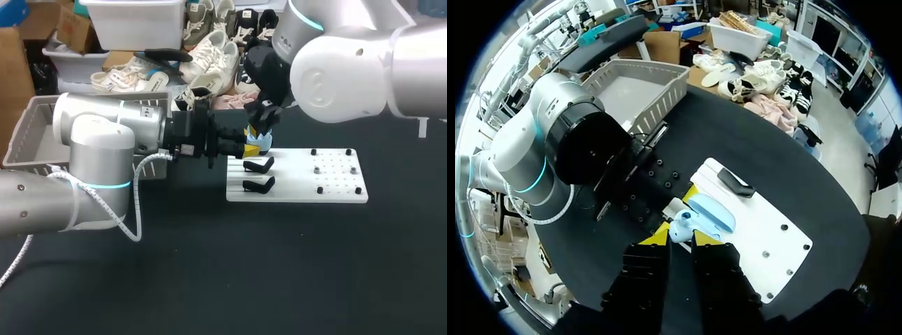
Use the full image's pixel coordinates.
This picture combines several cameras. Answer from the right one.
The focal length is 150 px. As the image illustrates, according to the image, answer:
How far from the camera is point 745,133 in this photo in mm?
292

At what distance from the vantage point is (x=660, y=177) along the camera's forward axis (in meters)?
0.145

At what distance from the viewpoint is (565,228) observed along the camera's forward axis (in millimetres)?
287

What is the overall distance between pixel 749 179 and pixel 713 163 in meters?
0.077

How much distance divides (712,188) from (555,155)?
0.239 m

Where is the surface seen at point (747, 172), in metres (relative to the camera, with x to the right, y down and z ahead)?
(0.127, -0.005, 0.266)

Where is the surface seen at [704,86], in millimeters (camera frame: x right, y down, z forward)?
(119, -461, 655)

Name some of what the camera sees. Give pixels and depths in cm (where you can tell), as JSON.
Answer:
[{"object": "earbud", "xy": [680, 228]}, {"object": "open case", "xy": [712, 214], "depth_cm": 11.9}]

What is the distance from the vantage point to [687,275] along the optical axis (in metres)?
0.226

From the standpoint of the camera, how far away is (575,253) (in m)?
0.263

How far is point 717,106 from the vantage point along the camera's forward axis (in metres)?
0.323

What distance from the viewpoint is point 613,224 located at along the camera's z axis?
27.4 cm

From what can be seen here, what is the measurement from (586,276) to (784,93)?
1039 millimetres

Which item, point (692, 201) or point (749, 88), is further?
point (749, 88)

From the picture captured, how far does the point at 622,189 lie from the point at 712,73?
0.793 m

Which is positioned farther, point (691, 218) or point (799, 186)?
point (799, 186)

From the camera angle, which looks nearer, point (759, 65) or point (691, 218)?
point (691, 218)

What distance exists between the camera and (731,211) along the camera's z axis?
0.243 m
